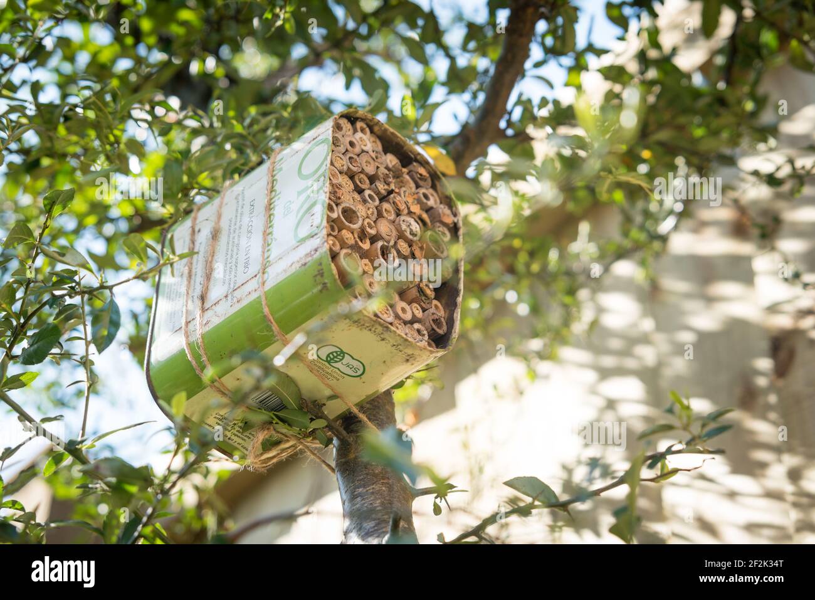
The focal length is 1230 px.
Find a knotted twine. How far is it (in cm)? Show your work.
Pixel: (216, 380)
Edge pixels: (223, 187), (284, 459)
Apparent size = √((284 − 223)² + (459 − 187)²) = 279 px
True size ≈ 16.0 cm
Depth = focal length × true size / apparent size = 1230 × 16.0 / 279 = 70.5 cm
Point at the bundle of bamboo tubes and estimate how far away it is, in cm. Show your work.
Pixel: (388, 227)
Edge pixels: (347, 118), (429, 347)
Apparent size = √((429 − 347)² + (347 − 118)²) = 243 px
True size ≈ 14.1 cm
Depth = focal length × true size / apparent size = 1230 × 14.1 / 243 = 71.4 cm
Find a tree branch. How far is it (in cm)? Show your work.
Pixel: (372, 483)
Edge pixels: (362, 404), (378, 543)
Apparent size = √((378 − 362)² + (543 − 404)²) = 140 px
True size ≈ 7.9 cm
Depth = focal length × true size / apparent size = 1230 × 7.9 / 140 = 69.4 cm
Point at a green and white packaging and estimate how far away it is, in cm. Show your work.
Pixel: (287, 296)
Edge pixels: (196, 421), (390, 128)
Apparent size = √((390 − 196)² + (421 − 128)²) = 351 px
True size ≈ 19.4 cm
Depth = focal length × true size / apparent size = 1230 × 19.4 / 351 = 68.0 cm
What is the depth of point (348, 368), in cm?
67.6
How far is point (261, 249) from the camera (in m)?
0.68
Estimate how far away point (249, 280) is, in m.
0.67
